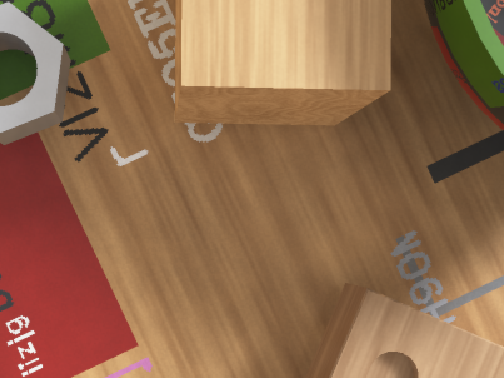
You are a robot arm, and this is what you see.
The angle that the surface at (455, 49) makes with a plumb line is 11°.
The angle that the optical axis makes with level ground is 81°.
